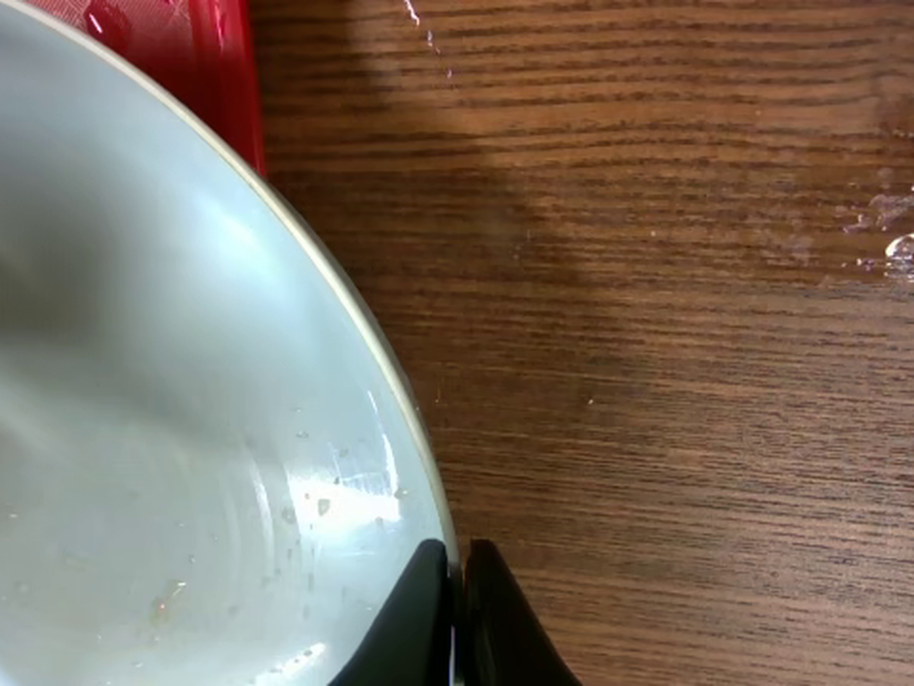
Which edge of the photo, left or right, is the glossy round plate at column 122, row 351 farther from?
right

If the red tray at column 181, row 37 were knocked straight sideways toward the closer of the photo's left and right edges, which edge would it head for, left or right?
left

